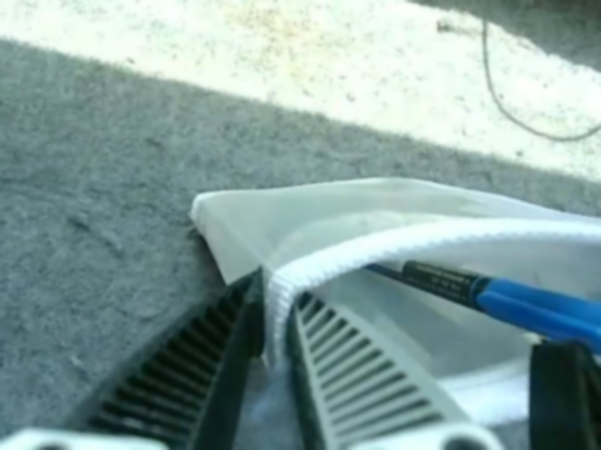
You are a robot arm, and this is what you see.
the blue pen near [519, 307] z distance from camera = 0.14 meters.
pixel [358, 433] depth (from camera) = 0.09 meters.
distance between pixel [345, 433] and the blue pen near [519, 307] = 0.07 meters.
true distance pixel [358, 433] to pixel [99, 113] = 0.29 meters.
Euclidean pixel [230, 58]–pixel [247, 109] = 0.04 meters.
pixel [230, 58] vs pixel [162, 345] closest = Pixel [162, 345].
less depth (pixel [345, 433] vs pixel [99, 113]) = Pixel [345, 433].
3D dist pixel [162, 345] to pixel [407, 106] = 0.28 meters.
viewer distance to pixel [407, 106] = 0.35 meters.
